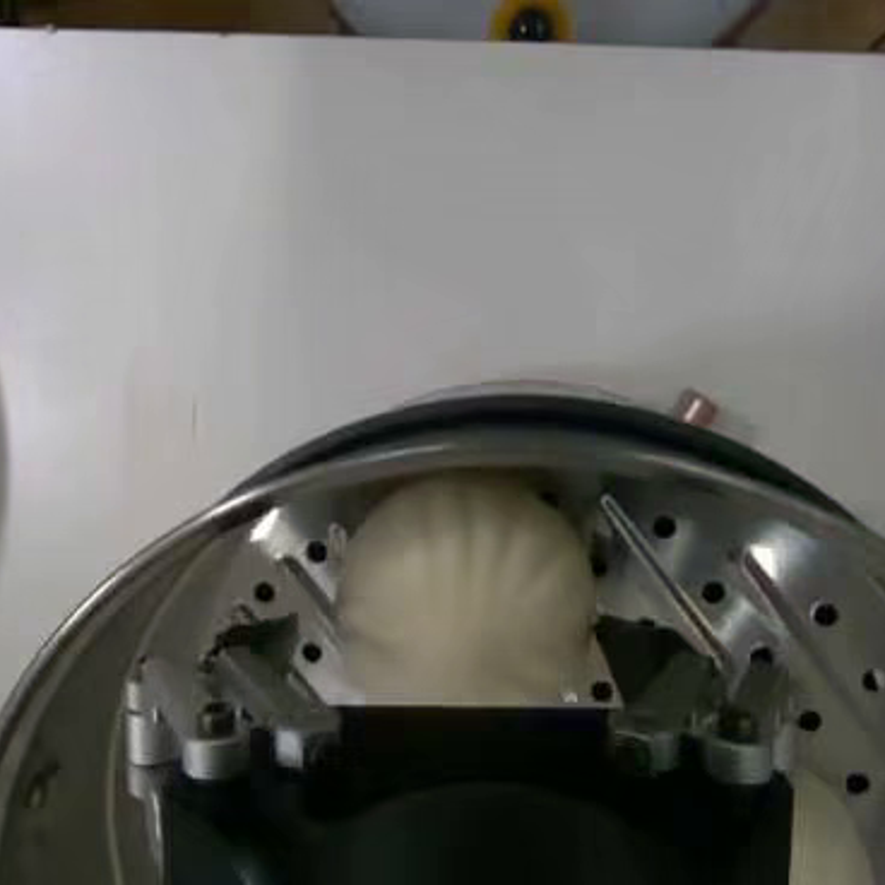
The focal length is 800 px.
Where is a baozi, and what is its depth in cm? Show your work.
Position in the image: (465, 590)
Endpoints: (342, 589), (595, 589)
Size in pixels = 595 - 342 = 253 px
True size ~ 7.6 cm
Depth = focal length * true size / size in pixels = 800 * 7.6 / 253 = 24.0 cm
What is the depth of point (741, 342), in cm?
37.1
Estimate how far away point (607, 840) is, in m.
0.127
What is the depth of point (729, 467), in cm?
16.7
